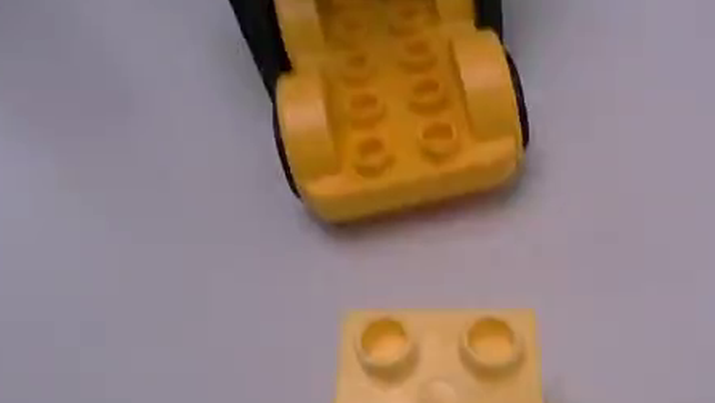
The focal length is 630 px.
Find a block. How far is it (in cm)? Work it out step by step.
Location: (398, 98)
Endpoints: (278, 105), (504, 52)
Apparent span = sqrt((504 - 278)^2 + (105 - 52)^2) = 232 px
True span ≈ 5.6 cm
Distance = focal length * true span / apparent span = 630 * 5.6 / 232 = 15.2 cm
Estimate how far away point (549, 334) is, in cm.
14.0
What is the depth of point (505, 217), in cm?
16.2
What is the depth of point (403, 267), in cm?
15.7
